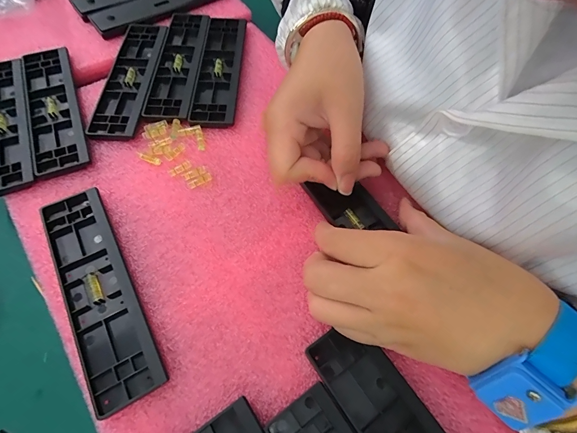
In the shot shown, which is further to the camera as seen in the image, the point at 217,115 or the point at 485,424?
the point at 217,115

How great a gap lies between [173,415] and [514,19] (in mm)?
289

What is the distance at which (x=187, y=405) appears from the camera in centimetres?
19.4

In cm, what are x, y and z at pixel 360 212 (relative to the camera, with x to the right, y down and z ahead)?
(6.1, -0.4, 26.4)

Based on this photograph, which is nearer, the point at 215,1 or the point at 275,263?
the point at 275,263

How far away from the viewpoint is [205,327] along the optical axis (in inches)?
8.46

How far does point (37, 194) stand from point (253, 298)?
0.20m

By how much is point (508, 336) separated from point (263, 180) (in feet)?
0.65

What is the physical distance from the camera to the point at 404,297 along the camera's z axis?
169mm

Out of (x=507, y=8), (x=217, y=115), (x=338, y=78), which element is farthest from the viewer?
(x=217, y=115)

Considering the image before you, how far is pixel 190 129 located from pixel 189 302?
0.16 metres

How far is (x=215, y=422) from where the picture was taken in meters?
0.18

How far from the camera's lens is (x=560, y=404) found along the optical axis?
144 millimetres

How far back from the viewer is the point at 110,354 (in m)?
0.20

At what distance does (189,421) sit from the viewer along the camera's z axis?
0.624 ft

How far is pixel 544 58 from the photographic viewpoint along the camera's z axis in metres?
0.17

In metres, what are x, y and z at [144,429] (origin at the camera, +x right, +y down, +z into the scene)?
(-0.085, 0.126, 0.187)

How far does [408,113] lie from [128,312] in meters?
0.24

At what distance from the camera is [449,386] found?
0.659 ft

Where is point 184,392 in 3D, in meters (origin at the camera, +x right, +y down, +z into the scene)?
(-0.065, 0.110, 0.197)

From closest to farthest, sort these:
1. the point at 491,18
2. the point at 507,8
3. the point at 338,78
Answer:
1. the point at 507,8
2. the point at 491,18
3. the point at 338,78

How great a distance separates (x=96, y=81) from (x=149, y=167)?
127 millimetres

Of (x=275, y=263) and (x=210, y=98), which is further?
(x=210, y=98)
